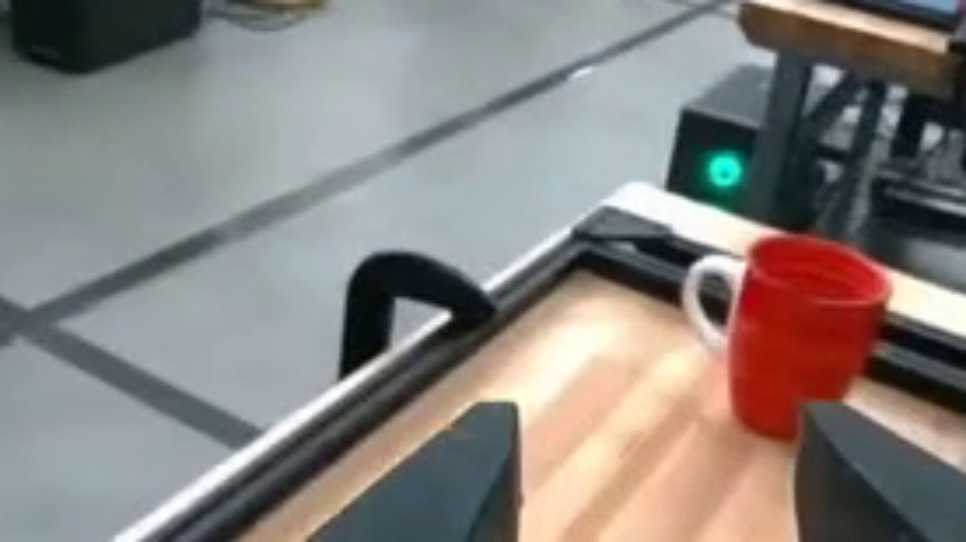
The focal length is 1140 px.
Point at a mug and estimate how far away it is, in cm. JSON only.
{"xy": [810, 288], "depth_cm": 69.8}
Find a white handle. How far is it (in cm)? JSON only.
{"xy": [715, 267], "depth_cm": 70.3}
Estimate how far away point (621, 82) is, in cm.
408.7
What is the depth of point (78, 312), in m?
2.25
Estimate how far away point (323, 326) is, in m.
2.36
